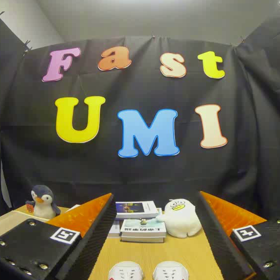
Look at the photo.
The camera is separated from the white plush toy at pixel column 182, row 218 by 52.7 centimetres.
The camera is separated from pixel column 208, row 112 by 92.2 centimetres.
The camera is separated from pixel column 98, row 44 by 98.4 centimetres.
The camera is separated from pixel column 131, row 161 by 94.2 centimetres.
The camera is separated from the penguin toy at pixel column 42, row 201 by 54.1 centimetres.
